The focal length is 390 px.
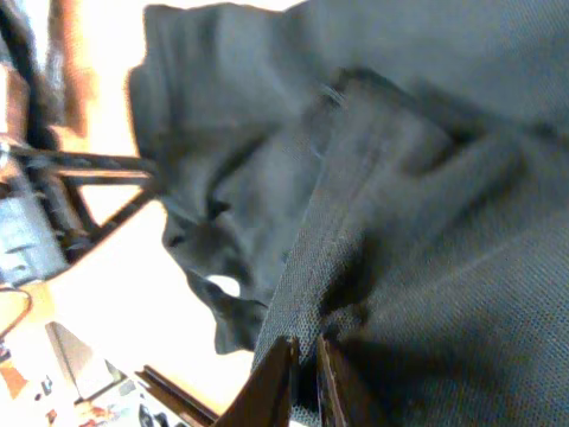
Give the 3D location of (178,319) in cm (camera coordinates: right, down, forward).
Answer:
(-10.5, 10.6, 38.9)

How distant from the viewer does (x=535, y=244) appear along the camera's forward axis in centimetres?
11.4

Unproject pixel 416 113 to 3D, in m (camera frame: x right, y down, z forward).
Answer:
(0.053, -0.040, 0.151)

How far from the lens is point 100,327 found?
59.4cm

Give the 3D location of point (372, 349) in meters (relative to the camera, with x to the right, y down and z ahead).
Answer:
(0.028, 0.042, 0.118)

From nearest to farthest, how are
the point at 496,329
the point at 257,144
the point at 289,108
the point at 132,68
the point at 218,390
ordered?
the point at 496,329
the point at 289,108
the point at 257,144
the point at 132,68
the point at 218,390

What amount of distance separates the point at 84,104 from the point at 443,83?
1.149 ft

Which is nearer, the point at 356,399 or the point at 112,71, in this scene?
the point at 356,399

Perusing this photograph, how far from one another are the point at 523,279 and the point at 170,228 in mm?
238

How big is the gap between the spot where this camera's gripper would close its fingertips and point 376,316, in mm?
37

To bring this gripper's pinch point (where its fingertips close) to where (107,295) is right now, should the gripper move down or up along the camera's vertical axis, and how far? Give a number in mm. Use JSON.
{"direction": "down", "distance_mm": 74}

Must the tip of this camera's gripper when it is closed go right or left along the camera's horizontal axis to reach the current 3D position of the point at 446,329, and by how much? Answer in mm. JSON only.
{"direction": "right", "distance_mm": 46}

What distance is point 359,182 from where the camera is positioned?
5.83 inches

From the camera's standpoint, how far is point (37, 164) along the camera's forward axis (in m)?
0.204

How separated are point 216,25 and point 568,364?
222 millimetres

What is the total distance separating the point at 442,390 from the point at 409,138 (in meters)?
0.090

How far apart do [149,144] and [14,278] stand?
0.121m

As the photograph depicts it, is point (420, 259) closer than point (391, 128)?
Yes

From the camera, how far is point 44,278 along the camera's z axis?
207mm

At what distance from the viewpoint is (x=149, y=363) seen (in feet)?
1.609

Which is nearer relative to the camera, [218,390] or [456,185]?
[456,185]

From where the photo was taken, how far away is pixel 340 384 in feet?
0.219

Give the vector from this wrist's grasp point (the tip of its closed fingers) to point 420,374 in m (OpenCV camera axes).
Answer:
(0.036, 0.015, 0.020)

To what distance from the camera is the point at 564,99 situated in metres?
0.121

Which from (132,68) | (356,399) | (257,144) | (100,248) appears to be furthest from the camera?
(100,248)

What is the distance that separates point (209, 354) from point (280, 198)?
0.717 ft

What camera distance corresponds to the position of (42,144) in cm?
39.9
